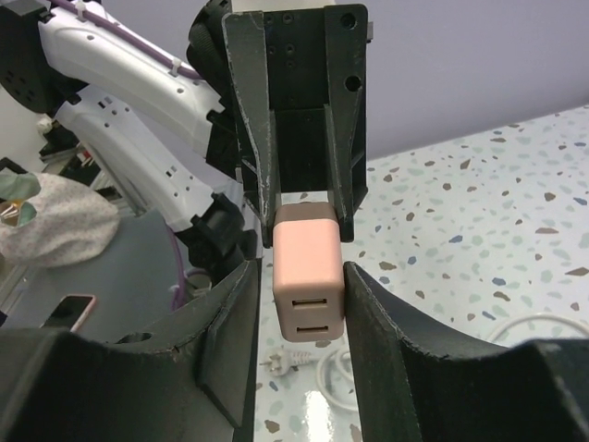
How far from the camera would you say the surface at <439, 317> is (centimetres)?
About 44.4 cm

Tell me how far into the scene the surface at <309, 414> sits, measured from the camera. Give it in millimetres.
About 405 mm

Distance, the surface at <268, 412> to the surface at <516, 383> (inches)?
About 17.4 in

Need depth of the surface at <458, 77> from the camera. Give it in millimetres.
About 677 mm

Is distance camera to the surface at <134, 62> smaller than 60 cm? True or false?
True

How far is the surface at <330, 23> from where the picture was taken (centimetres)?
About 18.0 cm

